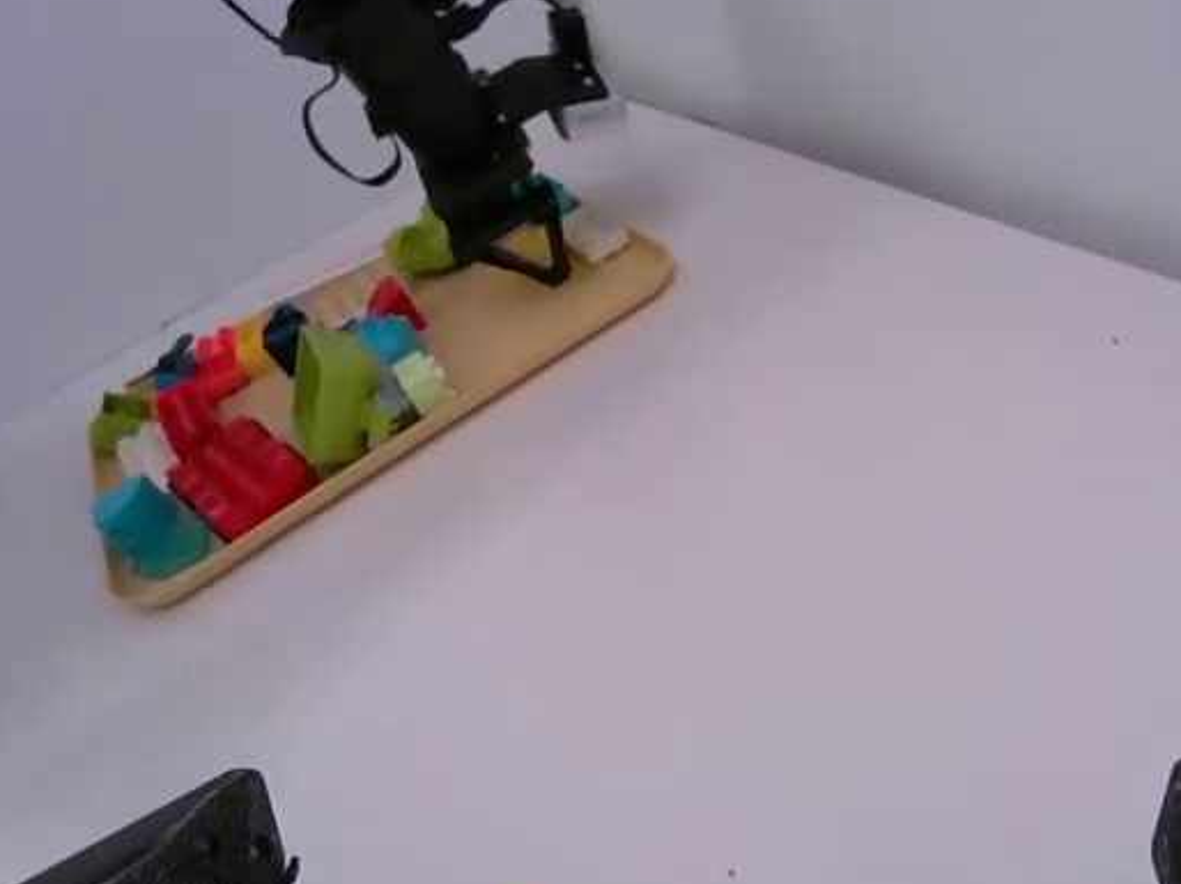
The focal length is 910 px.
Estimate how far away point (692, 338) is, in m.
0.52
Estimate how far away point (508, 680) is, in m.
0.38
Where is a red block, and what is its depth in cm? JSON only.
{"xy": [242, 476], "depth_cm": 50.3}
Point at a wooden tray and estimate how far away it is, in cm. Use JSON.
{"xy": [497, 327], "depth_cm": 58.5}
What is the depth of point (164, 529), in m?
0.50
